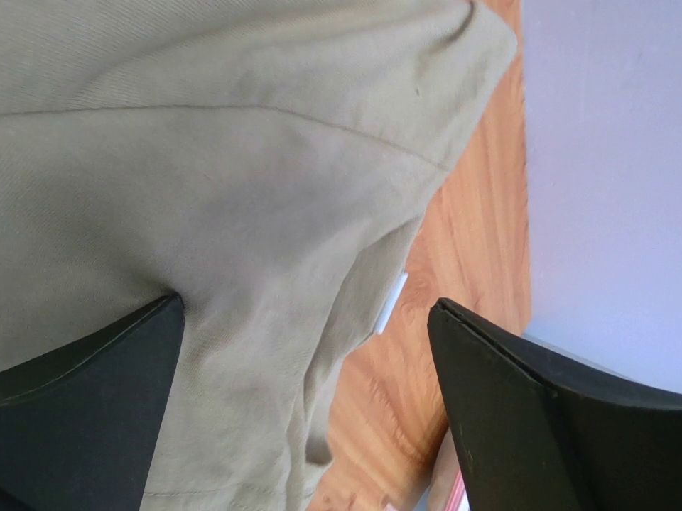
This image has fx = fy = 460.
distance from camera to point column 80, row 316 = 5 inches.
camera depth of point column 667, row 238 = 13 inches.
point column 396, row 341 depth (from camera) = 11 inches.
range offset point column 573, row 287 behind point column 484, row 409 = 13 inches.
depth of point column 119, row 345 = 4 inches.
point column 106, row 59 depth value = 4 inches.
